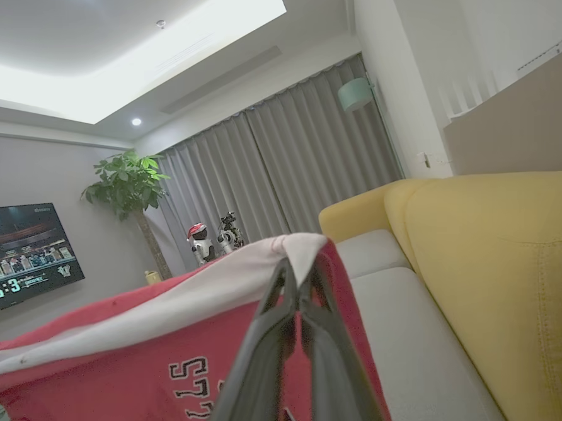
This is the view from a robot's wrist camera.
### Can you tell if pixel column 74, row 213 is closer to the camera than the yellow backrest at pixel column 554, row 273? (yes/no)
No

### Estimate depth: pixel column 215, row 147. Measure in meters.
About 3.93 m

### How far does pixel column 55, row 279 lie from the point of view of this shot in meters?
About 2.50 m

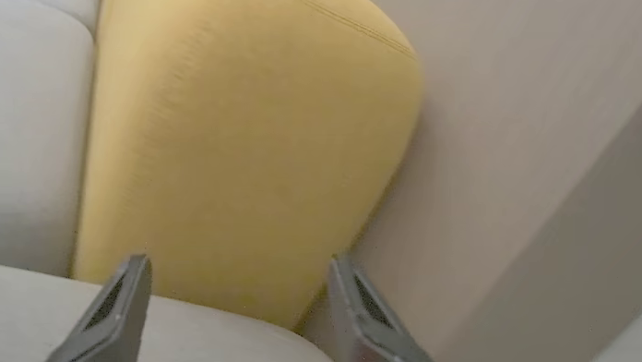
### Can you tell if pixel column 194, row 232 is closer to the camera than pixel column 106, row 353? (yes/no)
No

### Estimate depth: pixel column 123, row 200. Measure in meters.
About 0.45 m

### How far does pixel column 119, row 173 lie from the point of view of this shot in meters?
About 0.44 m

